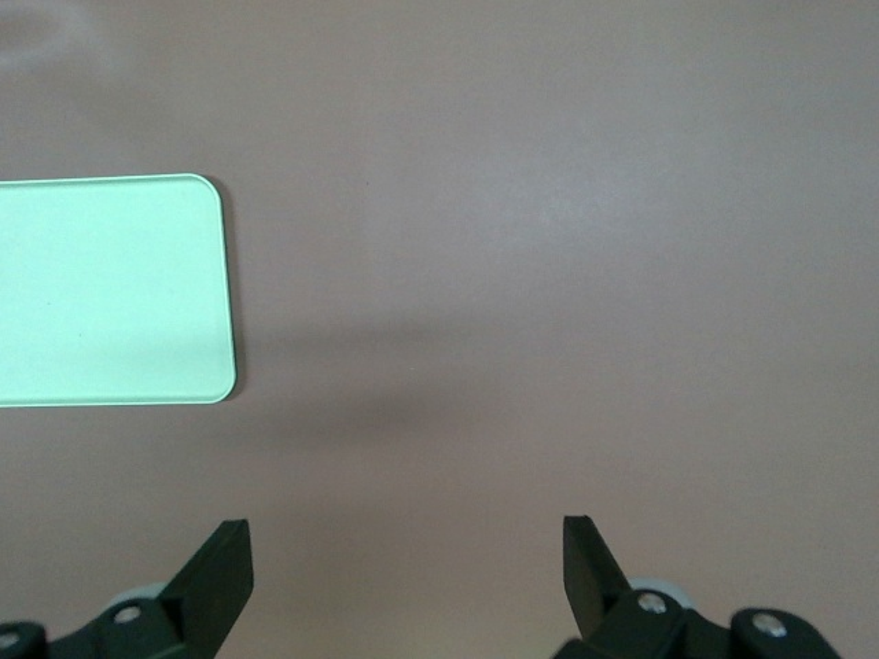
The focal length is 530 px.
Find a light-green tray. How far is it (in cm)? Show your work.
Position in the image: (117, 316)
Edge pixels: (113, 178), (117, 403)
Apparent span = √((117 − 113)² + (403 − 178)²) = 225 px
True span ≈ 26.7 cm
Depth = focal length × true span / apparent span = 530 × 26.7 / 225 = 62.9 cm
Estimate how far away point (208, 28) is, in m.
0.577
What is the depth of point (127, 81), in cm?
59.0
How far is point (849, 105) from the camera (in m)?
0.552
